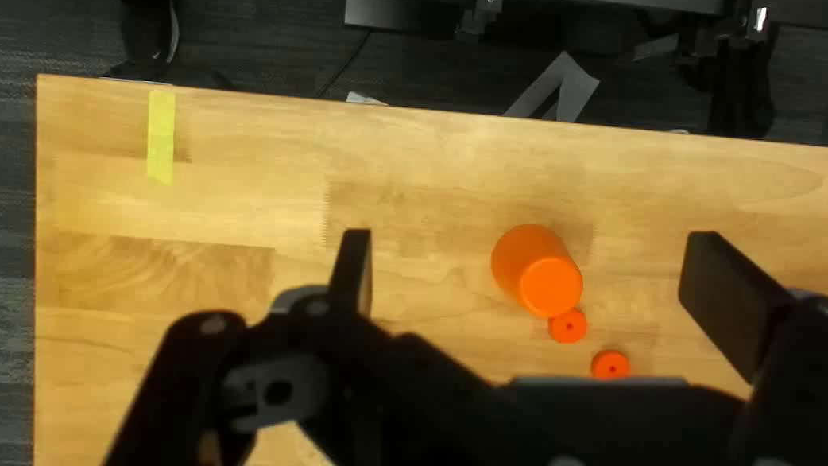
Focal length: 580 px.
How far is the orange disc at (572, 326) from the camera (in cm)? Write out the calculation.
Physical size ≈ 3.9 cm
Edge pixels: (549, 335), (586, 321)
Apparent size = √((586 - 549)² + (335 - 321)²) = 40 px
Depth = focal length × physical size / apparent size = 580 × 3.9 / 40 = 56.5 cm
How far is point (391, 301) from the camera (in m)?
0.588
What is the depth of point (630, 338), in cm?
60.1
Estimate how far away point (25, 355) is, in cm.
138.3
